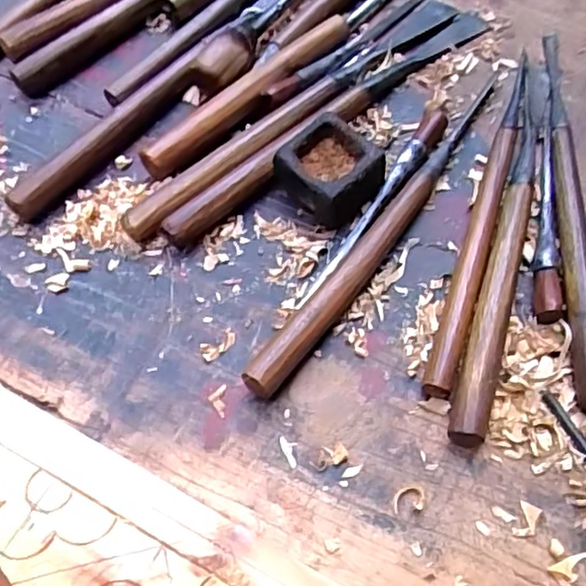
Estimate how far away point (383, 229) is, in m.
0.34
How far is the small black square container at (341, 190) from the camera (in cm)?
35.8
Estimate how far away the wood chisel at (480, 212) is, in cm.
35.3
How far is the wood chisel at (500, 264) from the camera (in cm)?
34.4
